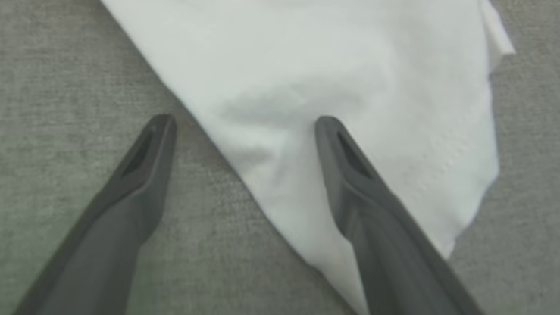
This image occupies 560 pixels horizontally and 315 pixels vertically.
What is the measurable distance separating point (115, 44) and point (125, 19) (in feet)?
0.043

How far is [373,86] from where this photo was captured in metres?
0.105

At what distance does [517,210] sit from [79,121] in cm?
13.2

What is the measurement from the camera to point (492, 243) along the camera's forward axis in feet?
0.382

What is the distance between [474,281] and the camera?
0.368 ft

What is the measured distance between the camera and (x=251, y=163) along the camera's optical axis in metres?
0.102

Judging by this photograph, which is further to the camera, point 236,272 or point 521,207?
point 521,207

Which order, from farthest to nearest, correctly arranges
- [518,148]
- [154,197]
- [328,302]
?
[518,148], [328,302], [154,197]

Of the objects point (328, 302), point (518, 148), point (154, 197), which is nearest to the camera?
point (154, 197)

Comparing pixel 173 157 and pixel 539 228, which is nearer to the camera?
pixel 173 157

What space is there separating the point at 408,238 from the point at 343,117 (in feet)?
0.139

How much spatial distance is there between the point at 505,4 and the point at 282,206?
0.123m

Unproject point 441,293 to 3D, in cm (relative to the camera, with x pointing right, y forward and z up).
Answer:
(2.6, 6.4, -2.2)

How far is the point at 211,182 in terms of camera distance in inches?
4.01

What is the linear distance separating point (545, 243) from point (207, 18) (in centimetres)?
12.2

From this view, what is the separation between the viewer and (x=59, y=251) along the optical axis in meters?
0.065

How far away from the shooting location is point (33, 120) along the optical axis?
3.60 inches

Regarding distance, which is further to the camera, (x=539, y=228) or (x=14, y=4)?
(x=539, y=228)

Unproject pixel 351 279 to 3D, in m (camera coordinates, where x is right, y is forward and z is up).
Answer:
(0.018, 0.101, -0.031)

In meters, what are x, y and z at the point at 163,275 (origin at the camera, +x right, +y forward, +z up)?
(-0.029, 0.095, -0.029)

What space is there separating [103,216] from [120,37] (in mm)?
58

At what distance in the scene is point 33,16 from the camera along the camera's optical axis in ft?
0.322

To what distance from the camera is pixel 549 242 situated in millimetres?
121
